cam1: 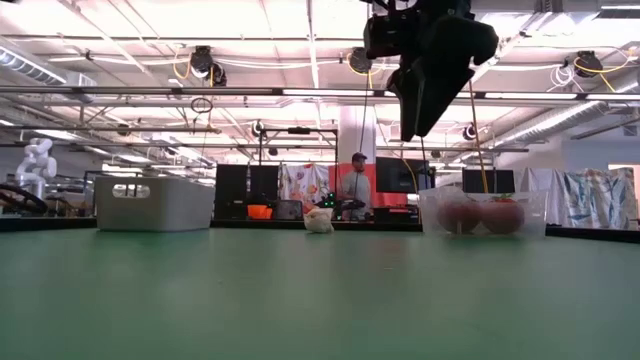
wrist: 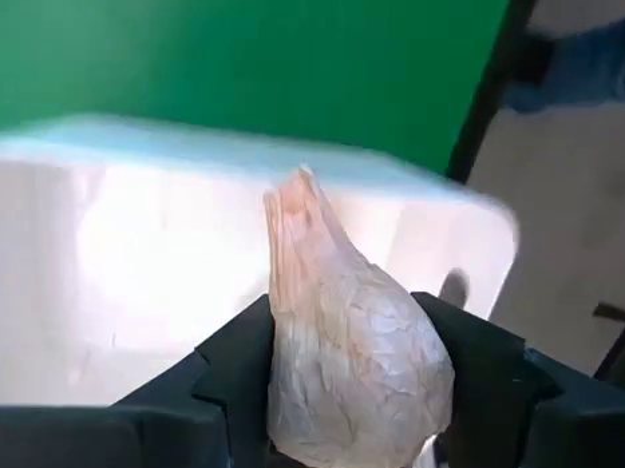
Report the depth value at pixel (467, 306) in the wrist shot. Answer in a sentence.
Along the camera's viewing axis, pixel (467, 306) in the wrist shot is 186 mm out.
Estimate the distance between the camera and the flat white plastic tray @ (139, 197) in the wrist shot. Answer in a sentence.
The image puts the flat white plastic tray @ (139, 197) in the wrist shot at a depth of 209 mm.
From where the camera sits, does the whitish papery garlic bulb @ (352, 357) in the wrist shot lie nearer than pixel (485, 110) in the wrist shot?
Yes
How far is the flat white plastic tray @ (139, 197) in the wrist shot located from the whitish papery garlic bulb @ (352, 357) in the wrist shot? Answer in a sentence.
The distance from the flat white plastic tray @ (139, 197) in the wrist shot to the whitish papery garlic bulb @ (352, 357) in the wrist shot is 165 mm.
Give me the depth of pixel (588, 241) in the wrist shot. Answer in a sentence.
From the look of it, pixel (588, 241) in the wrist shot is 1413 mm from the camera.
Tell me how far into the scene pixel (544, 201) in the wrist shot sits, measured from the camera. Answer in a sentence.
The z-distance from the camera to pixel (544, 201) in the wrist shot is 1299 mm.
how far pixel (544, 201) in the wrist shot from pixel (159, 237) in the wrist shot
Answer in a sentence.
A straight line from pixel (544, 201) in the wrist shot to pixel (159, 237) in the wrist shot would be 1325 mm long.
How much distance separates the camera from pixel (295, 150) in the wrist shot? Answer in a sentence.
The distance from the camera to pixel (295, 150) in the wrist shot is 218 mm.
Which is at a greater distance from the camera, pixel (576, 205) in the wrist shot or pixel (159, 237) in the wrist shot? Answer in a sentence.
Between pixel (576, 205) in the wrist shot and pixel (159, 237) in the wrist shot, the more distant from the lens is pixel (576, 205) in the wrist shot.
